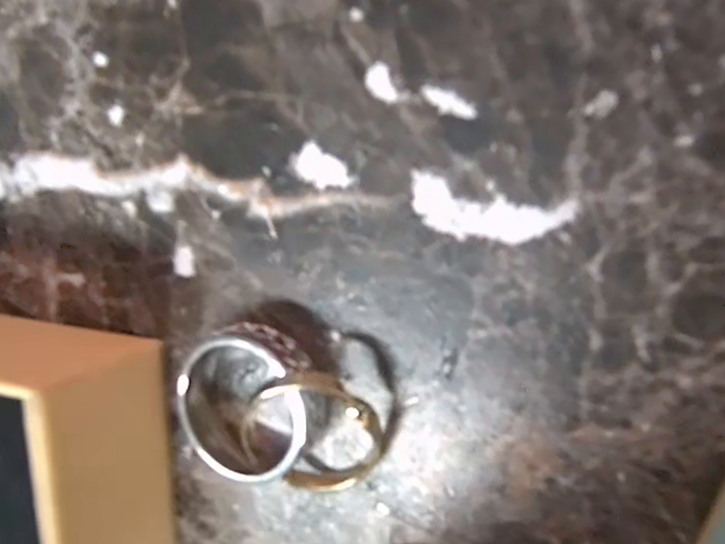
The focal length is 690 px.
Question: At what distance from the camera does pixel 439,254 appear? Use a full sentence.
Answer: Pixel 439,254 is at a depth of 9.1 cm.

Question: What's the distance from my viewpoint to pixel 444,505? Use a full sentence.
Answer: The estimated depth of pixel 444,505 from the camera is 9.7 cm.

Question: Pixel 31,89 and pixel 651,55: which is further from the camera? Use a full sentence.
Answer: Comparing pixel 31,89 with pixel 651,55, the object at greater depth is pixel 31,89.

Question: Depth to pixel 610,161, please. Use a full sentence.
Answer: The estimated depth of pixel 610,161 from the camera is 8.1 cm.

